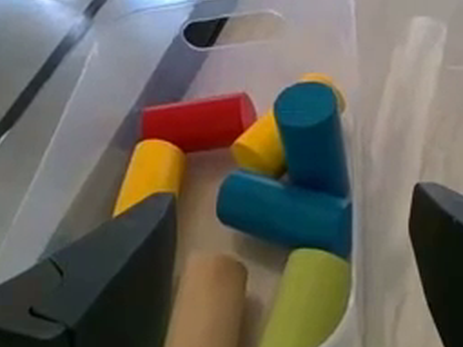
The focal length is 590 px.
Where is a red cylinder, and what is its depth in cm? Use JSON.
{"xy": [202, 124], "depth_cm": 33.3}
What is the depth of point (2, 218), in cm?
166.0
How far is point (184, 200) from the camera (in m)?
0.330
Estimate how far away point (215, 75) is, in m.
0.399
